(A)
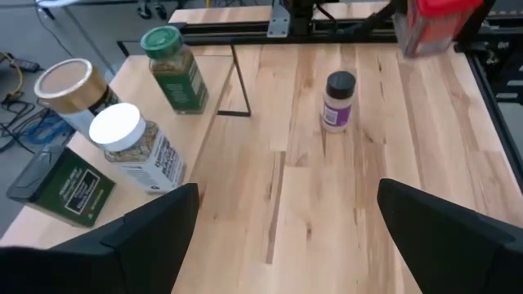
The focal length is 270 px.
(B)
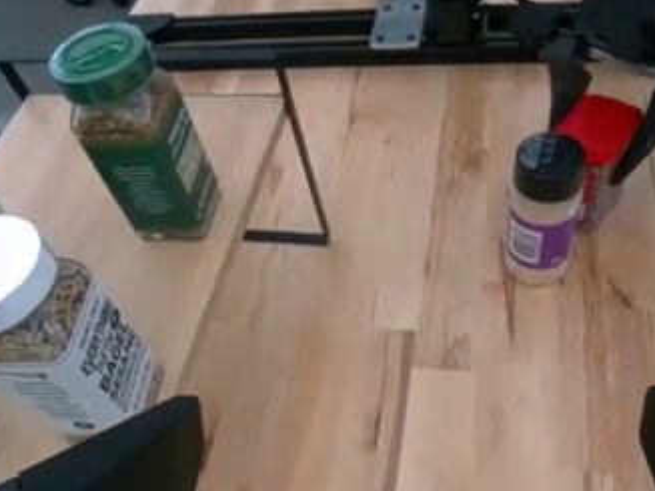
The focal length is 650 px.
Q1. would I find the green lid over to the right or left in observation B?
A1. left

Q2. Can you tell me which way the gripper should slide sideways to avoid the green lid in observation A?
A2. right

